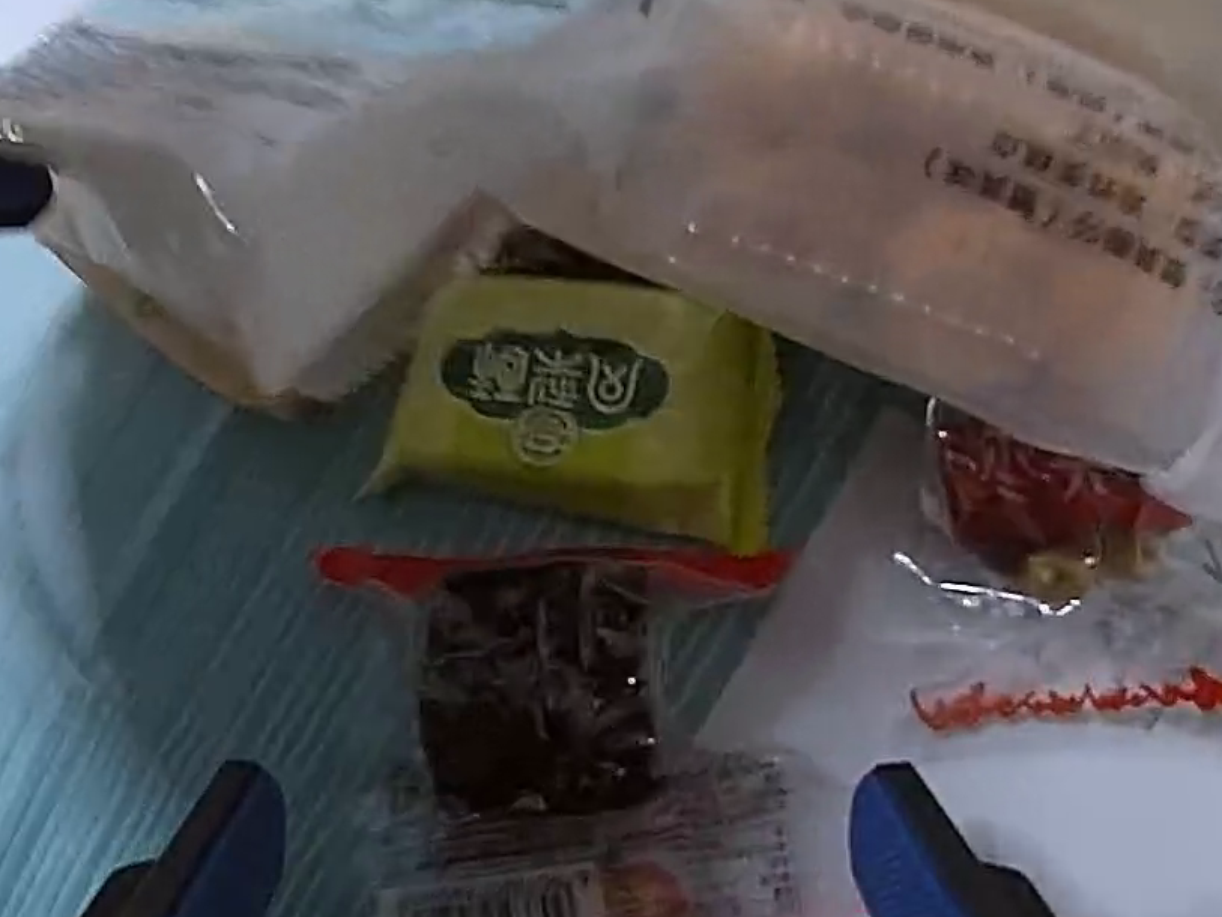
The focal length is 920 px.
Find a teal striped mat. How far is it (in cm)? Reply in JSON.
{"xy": [38, 668], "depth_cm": 17.6}
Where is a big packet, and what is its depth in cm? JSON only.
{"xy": [263, 172], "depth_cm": 11.9}
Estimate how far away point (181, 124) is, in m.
0.13
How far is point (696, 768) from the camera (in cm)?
14.9
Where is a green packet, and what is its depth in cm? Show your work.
Position in the image: (585, 412)
Edge pixels: (408, 369), (773, 436)
Span in pixels = sqrt((773 - 408)^2 + (436 - 369)^2) = 371 px
Real span ≈ 6.3 cm
Distance = focal length * real span / span in pixels = 920 * 6.3 / 371 = 15.6 cm
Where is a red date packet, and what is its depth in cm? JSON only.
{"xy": [1028, 502], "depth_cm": 12.7}
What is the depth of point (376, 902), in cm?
15.3
